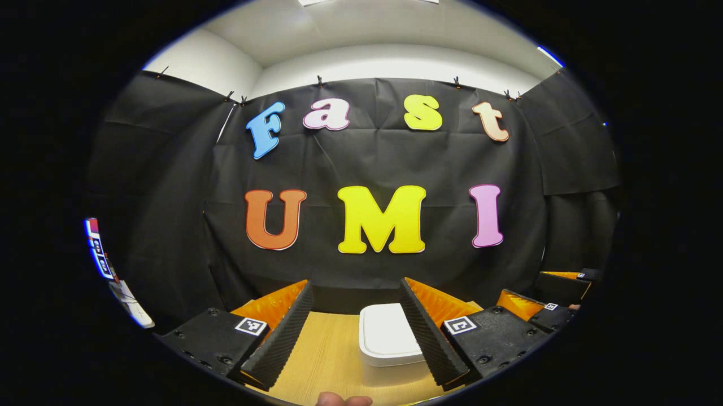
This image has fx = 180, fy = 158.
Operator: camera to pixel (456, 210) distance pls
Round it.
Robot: 68 centimeters.
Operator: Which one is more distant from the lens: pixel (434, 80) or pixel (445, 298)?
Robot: Pixel (434, 80).
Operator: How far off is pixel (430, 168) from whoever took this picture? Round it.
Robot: 71 centimeters.
